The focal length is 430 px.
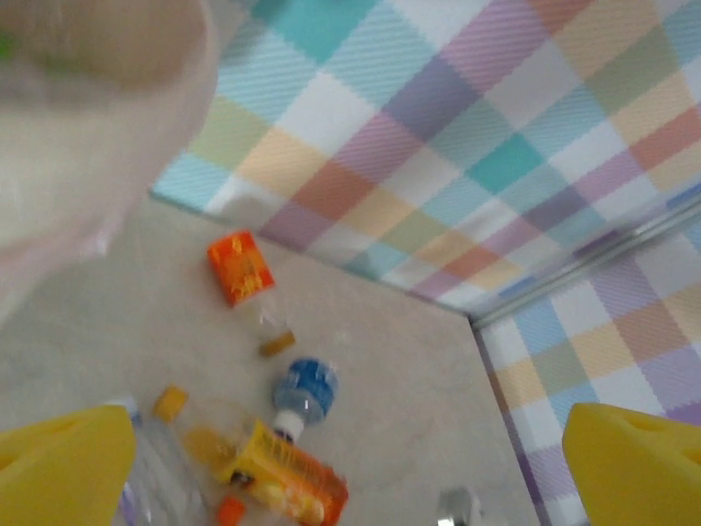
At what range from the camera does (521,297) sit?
0.93 meters

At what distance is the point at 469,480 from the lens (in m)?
0.67

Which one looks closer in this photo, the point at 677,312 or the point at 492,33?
the point at 492,33

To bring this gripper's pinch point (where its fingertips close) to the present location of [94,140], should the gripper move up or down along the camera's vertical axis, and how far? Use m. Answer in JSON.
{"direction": "up", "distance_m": 0.075}

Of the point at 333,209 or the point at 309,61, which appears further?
the point at 333,209

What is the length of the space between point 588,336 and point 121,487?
926 mm

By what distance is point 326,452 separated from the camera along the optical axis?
511 mm

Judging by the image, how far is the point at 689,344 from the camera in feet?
2.38

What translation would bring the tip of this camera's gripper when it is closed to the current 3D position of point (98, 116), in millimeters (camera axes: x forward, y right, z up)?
(45, -80, 83)

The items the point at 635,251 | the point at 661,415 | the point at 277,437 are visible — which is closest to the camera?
the point at 277,437

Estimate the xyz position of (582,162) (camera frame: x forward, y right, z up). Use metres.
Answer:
(0.634, 0.354, 0.151)

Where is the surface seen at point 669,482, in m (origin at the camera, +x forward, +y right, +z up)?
(0.064, 0.049, -0.033)

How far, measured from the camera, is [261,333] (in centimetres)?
52.6

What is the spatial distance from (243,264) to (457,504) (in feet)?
1.06

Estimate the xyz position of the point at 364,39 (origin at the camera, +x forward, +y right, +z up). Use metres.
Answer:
(0.425, 0.020, 0.223)

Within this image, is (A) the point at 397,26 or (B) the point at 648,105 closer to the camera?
(A) the point at 397,26

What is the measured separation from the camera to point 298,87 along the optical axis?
45.5 cm

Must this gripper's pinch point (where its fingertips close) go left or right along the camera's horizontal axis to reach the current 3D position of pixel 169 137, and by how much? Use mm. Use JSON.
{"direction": "left", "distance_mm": 74}

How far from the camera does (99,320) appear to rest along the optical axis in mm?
407

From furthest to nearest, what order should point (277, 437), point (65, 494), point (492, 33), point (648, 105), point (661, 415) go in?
point (661, 415) → point (648, 105) → point (492, 33) → point (277, 437) → point (65, 494)

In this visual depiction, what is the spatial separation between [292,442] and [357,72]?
15.40 inches

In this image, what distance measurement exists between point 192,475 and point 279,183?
1.145 feet

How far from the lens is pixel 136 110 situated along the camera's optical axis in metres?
0.15

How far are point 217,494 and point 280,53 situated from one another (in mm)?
426

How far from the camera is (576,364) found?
2.765 feet

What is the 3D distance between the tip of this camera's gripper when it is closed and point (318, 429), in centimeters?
45.8

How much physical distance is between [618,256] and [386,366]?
1.716 ft
